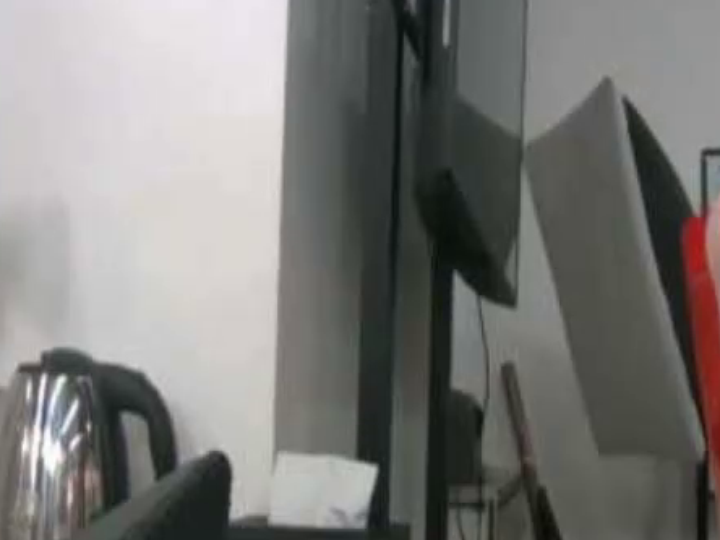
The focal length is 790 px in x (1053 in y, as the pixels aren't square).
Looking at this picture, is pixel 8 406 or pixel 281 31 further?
pixel 281 31

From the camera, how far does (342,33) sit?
125.3cm

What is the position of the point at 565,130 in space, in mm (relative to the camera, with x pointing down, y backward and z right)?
(-254, -1914, 508)

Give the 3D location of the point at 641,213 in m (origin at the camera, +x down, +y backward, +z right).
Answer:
(-0.098, -1.735, 0.641)

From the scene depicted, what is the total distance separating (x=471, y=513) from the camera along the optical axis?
216.1cm

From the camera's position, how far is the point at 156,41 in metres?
1.099

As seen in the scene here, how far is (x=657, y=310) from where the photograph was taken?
69.70 inches

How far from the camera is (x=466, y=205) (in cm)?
100.8

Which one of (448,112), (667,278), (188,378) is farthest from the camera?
(667,278)

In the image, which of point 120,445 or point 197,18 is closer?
point 120,445

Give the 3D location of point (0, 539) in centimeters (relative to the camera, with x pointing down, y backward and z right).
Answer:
(22.4, -91.1, -38.5)

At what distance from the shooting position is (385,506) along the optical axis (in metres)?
1.078

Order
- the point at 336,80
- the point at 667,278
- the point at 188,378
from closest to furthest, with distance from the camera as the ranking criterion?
the point at 188,378 → the point at 336,80 → the point at 667,278

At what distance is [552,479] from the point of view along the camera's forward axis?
346.0 cm

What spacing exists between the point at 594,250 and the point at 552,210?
180 millimetres

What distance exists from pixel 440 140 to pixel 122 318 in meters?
0.452

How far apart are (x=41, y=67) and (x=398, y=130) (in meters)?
0.473

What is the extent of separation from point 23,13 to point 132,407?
45.2 cm

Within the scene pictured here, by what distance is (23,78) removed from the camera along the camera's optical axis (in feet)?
3.764

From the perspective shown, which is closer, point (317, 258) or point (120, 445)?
point (120, 445)

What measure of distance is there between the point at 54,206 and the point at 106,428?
0.269 meters

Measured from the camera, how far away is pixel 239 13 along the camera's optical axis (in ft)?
3.514

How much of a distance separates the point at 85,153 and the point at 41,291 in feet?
0.479
